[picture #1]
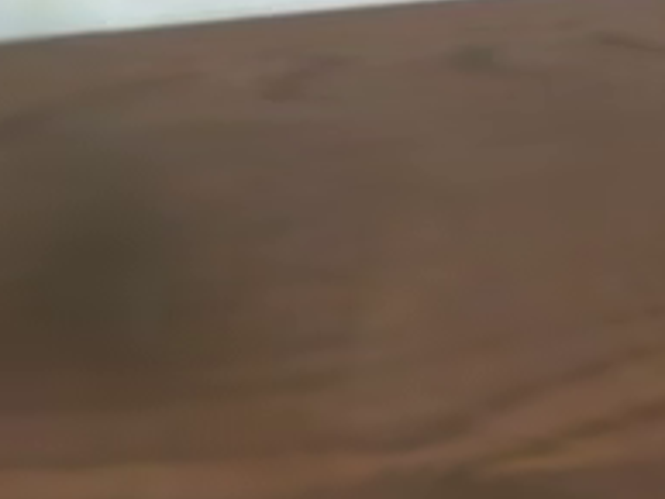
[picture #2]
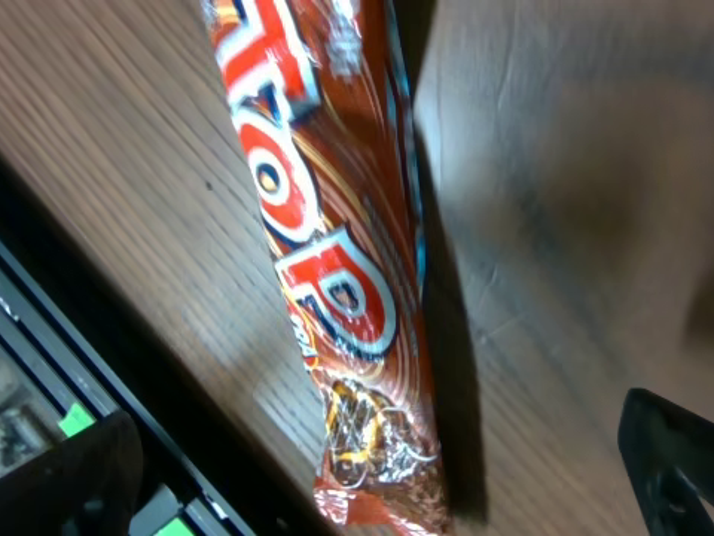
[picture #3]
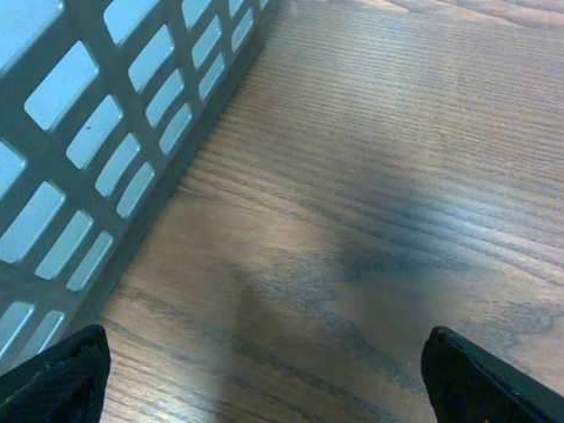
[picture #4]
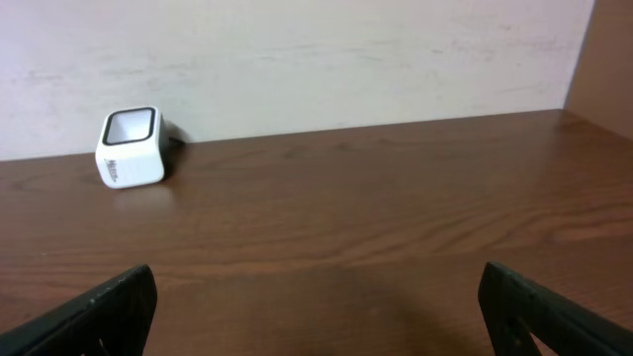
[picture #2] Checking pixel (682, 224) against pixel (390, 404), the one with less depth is pixel (682, 224).
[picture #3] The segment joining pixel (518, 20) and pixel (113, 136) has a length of 27.4 centimeters.
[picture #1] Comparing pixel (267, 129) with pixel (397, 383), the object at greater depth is pixel (267, 129).
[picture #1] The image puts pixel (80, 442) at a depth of 34.7 centimeters.
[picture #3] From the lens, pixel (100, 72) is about 12.8 centimeters away.
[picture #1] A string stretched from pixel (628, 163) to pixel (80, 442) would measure 23.6 centimeters.
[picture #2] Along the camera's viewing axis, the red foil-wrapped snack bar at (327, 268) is 11.6 centimeters out.
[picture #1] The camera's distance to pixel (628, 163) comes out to 44.2 centimeters.
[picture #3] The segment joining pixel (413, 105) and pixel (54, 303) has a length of 22.0 centimeters.
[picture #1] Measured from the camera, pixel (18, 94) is 54.4 centimeters away.
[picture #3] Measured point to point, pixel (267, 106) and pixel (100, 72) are 12.7 centimeters apart.
